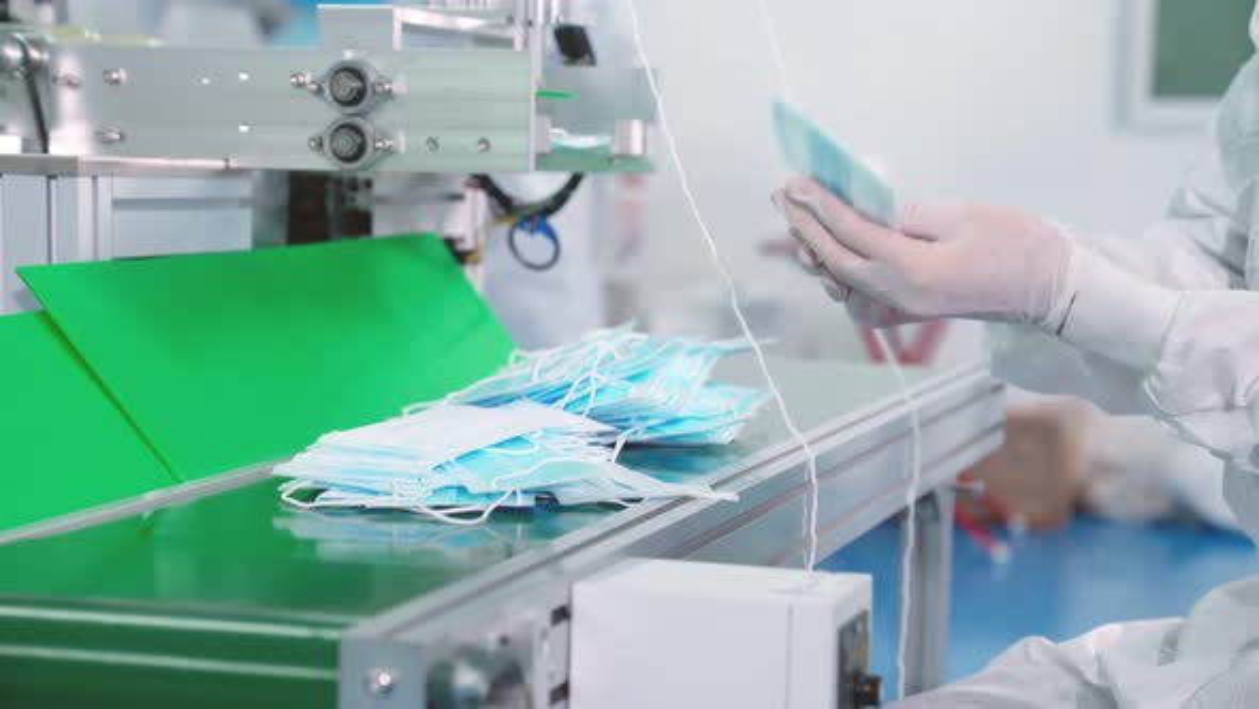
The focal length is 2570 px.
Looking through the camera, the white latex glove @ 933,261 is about 58.2 in away.
